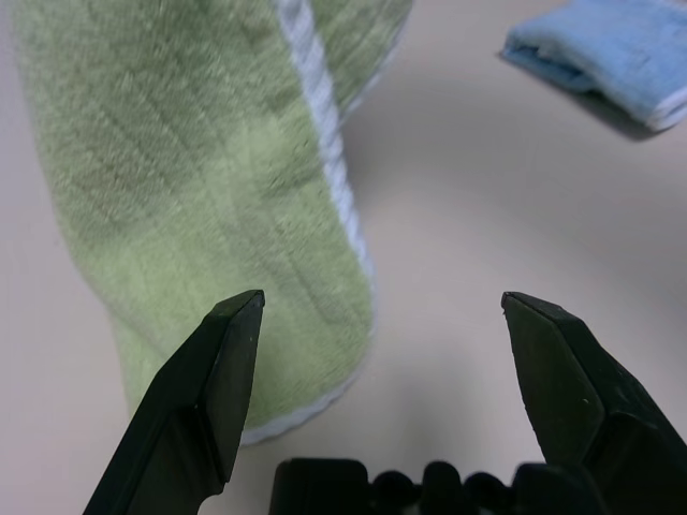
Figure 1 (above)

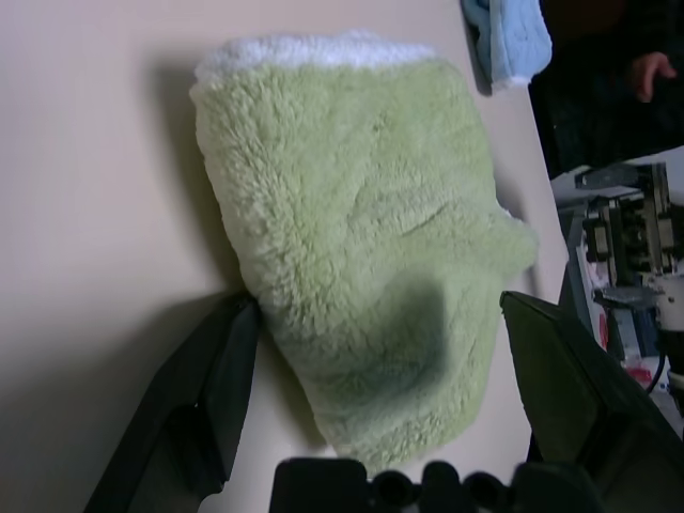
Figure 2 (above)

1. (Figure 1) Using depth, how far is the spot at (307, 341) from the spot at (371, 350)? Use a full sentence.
The direct distance between the spot at (307, 341) and the spot at (371, 350) works out to 1.4 inches.
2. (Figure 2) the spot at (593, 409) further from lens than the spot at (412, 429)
No
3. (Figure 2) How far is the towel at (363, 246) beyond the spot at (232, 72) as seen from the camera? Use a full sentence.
The depth of the towel at (363, 246) exceeds that of the spot at (232, 72) by 0.9 inches.
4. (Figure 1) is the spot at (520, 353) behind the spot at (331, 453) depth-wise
No
